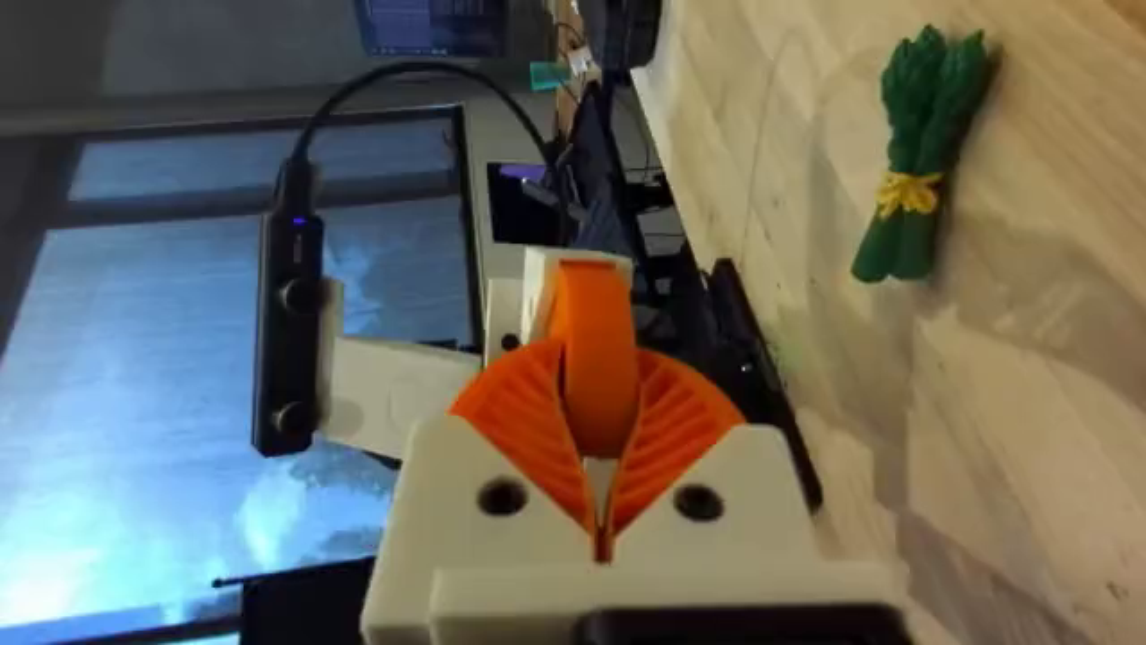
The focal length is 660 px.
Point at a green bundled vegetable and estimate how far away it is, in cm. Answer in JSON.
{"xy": [937, 74], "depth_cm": 23.6}
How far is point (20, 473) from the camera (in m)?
1.792
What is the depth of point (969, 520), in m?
0.270
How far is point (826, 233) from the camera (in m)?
0.358
